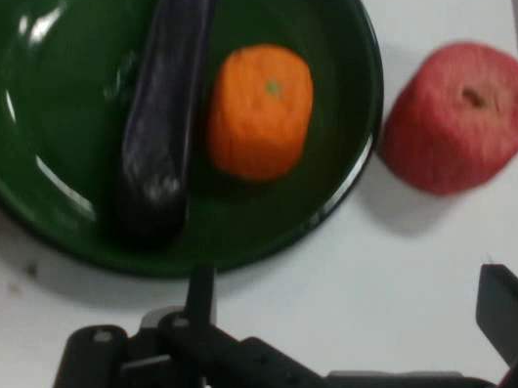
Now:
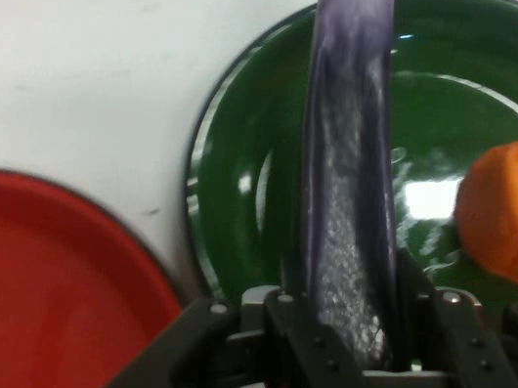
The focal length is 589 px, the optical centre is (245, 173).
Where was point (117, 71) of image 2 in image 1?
out of view
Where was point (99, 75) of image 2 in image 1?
out of view
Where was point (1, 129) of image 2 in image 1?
out of view
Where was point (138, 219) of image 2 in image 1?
out of view
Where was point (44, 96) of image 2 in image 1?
out of view
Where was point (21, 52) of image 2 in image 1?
out of view
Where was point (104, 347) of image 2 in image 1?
out of view
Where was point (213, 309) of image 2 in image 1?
on the gripper
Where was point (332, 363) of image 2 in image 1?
on the gripper
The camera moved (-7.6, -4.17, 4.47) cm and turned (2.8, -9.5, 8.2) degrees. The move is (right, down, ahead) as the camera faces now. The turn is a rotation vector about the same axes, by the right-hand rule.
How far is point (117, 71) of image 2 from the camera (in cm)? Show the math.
In image 1: out of view, so can't triangulate
Depth by eye ≈ 33.9 cm
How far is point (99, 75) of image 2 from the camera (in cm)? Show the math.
In image 1: out of view, so can't triangulate
Depth by eye ≈ 33.9 cm
